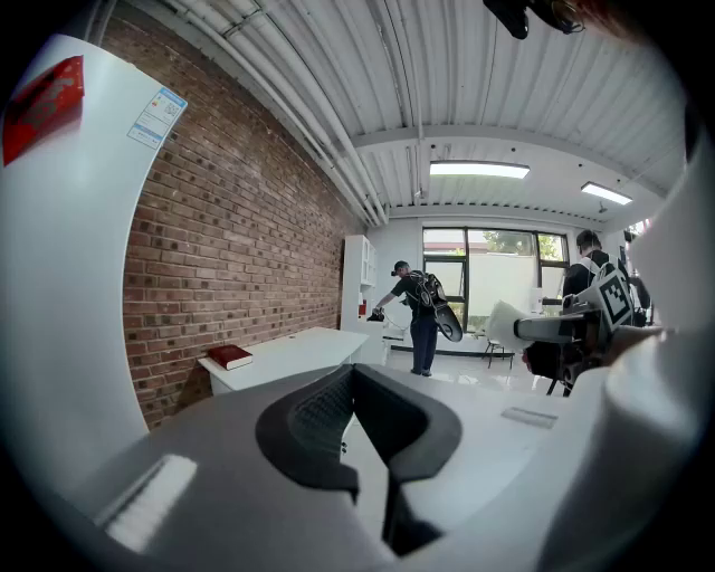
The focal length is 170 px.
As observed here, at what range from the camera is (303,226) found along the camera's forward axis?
4.999ft

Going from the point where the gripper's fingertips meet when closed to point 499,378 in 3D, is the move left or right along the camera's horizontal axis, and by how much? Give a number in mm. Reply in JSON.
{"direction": "right", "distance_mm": 2179}

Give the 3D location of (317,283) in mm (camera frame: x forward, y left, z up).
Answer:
(1820, 406, 13)

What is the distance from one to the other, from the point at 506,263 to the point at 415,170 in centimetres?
293.8

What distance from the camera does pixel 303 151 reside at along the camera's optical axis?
1386 mm

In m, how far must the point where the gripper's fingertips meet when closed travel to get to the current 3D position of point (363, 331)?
2.132

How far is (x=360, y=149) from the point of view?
5.196 ft

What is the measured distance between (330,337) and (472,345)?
10.055 feet

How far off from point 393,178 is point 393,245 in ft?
4.464

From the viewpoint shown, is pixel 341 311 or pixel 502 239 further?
pixel 502 239

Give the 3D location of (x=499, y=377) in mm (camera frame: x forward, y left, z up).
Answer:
(1897, -2209, -1416)

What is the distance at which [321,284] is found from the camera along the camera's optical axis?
1.890m

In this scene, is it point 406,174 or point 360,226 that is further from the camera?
point 360,226

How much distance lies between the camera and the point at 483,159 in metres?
1.606

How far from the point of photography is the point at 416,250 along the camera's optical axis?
3302 mm

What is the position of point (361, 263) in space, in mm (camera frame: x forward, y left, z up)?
(2226, -88, 285)

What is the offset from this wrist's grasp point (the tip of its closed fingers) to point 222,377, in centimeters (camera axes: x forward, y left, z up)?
(47.3, 59.8, -36.3)

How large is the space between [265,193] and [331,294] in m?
1.375

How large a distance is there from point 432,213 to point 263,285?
340.8 centimetres

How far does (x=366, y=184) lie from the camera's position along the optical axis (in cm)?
201.3

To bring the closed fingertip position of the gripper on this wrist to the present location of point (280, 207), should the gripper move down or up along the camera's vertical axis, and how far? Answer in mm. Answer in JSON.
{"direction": "up", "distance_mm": 678}

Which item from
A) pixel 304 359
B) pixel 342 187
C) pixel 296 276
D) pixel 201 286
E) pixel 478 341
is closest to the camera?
pixel 201 286

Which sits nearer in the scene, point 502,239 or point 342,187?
point 342,187

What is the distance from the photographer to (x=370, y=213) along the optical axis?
3.004 metres

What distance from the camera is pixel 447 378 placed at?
2096mm

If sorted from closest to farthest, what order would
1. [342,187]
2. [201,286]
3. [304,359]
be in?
1. [201,286]
2. [304,359]
3. [342,187]

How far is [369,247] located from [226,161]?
2.094m
